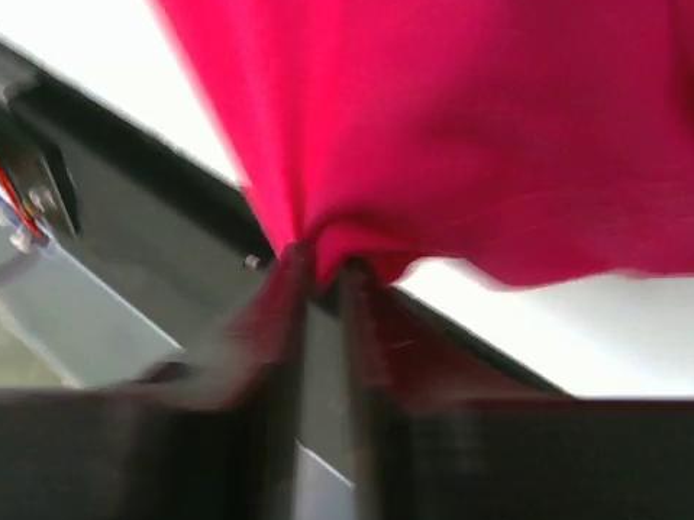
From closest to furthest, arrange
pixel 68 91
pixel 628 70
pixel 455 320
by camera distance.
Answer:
pixel 628 70 < pixel 455 320 < pixel 68 91

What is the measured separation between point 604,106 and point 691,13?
2.4cm

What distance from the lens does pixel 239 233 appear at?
228mm

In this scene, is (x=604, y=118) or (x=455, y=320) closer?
(x=604, y=118)

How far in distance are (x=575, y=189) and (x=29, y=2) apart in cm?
24.0

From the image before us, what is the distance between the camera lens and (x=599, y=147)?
133 mm

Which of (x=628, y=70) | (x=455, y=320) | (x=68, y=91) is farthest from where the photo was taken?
(x=68, y=91)

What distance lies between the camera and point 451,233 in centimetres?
16.2

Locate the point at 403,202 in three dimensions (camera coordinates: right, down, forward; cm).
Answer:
(1.6, -1.7, 16.0)

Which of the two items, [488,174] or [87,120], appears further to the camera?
[87,120]

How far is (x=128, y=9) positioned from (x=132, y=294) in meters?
0.169

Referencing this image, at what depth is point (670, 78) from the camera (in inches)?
4.72

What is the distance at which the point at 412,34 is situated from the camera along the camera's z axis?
0.138m

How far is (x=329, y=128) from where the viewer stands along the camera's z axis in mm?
157

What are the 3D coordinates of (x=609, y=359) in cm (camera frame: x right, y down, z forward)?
(7.3, 2.7, 15.8)

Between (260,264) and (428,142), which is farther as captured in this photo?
(260,264)

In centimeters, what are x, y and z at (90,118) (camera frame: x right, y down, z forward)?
(-11.8, -6.6, 25.7)

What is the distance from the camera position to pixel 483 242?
160 mm

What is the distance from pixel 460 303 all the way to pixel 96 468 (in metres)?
0.155

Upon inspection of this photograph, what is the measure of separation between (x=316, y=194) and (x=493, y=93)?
0.182 feet

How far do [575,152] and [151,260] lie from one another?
0.209 m

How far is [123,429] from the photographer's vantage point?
0.122 feet

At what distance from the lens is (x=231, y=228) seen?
0.228m
